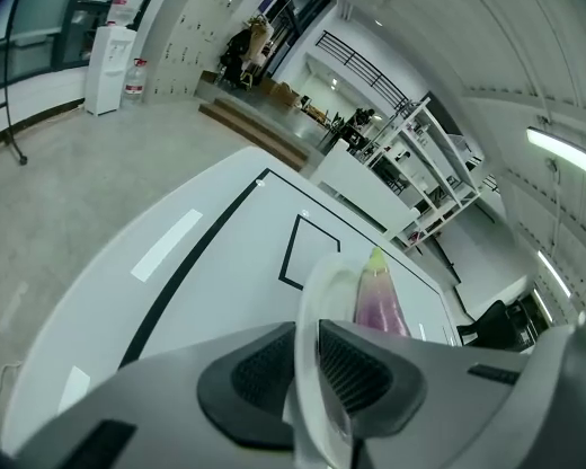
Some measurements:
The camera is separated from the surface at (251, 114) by 205 cm.
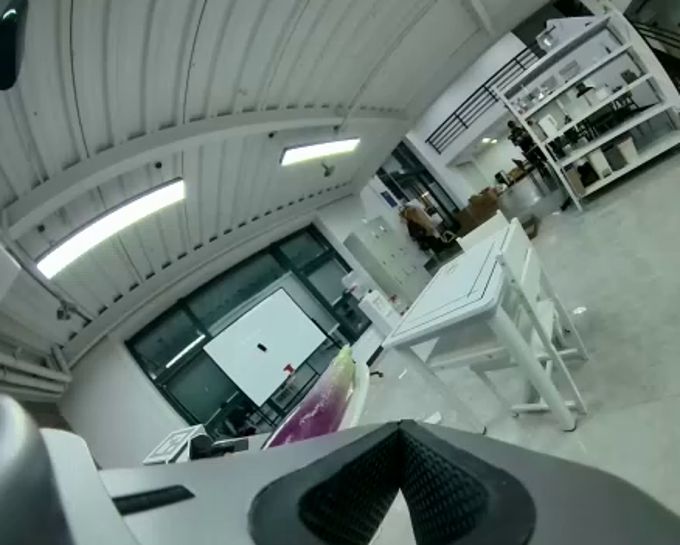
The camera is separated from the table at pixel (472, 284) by 68 cm.
